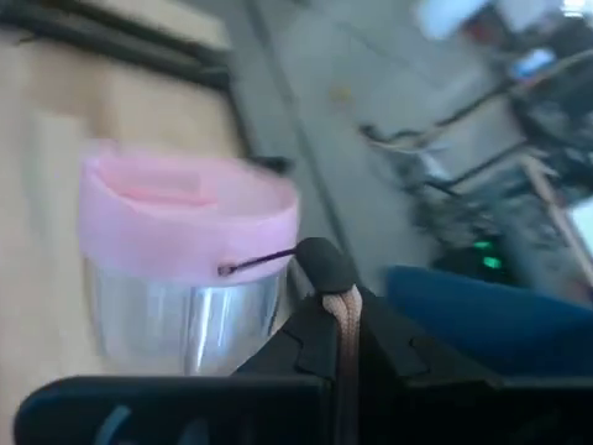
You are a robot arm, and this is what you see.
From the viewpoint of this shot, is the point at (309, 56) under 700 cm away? Yep
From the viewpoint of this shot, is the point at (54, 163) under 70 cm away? Yep
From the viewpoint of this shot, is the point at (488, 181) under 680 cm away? Yep
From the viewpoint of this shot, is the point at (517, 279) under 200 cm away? Nope
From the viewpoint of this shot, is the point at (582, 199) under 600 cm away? Yep
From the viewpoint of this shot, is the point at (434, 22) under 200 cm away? Nope
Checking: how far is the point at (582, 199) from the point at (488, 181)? 63 cm
